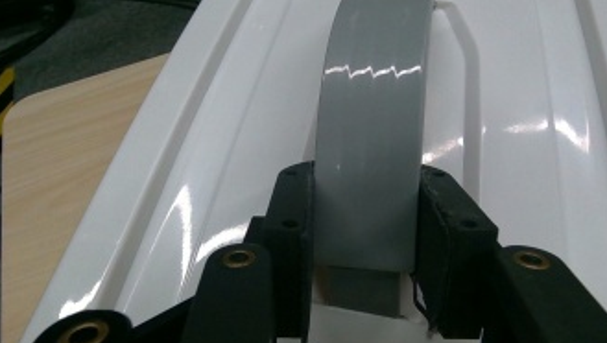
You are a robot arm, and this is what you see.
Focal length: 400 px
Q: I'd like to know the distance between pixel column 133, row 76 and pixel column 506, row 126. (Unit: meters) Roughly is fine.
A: 0.29m
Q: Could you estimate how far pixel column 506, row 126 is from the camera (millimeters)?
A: 185mm
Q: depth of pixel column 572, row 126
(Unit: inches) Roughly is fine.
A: 7in
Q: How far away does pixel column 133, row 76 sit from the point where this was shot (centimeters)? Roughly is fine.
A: 34cm
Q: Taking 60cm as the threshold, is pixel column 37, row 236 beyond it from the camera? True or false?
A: false
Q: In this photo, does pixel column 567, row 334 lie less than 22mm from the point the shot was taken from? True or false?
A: false
